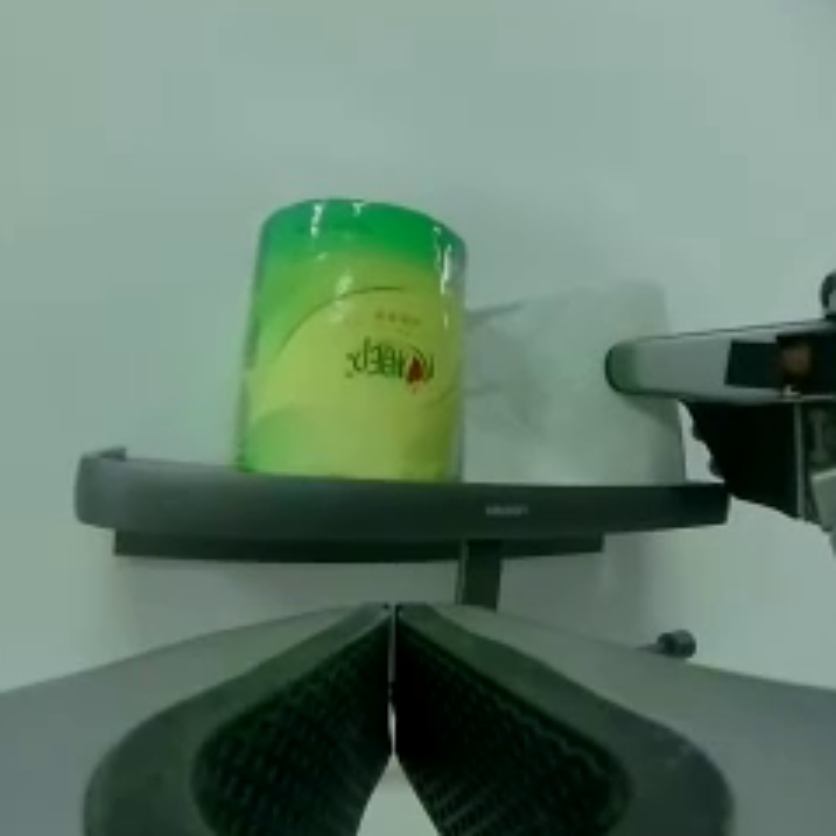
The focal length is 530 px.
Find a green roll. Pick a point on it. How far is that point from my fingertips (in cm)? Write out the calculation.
Where the fingertips would meet: at (424, 591), depth ≈ 11.0 cm
Green roll: at (358, 285), depth ≈ 18.4 cm
Ahead = object depth - fingertip depth = 18.4 - 11.0 = 7.4 cm
Right of the fingertips ≈ -1.8 cm
Down from the fingertips ≈ -7.6 cm
Straight-line distance = √(ahead² + right² + down²) = √(7.4² + (-1.8)² + (-7.6)²) = 10.8 cm
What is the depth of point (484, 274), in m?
0.31
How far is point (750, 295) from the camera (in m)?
0.40
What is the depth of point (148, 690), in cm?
6.5
